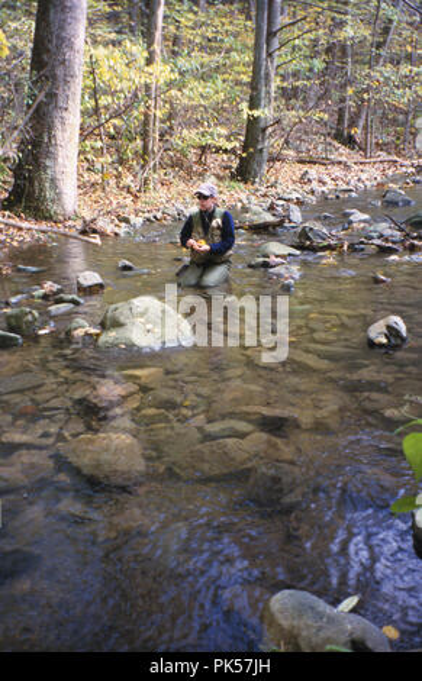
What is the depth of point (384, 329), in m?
4.398
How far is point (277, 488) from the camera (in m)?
2.596
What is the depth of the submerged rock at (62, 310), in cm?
528.9
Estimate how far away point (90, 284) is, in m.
6.051
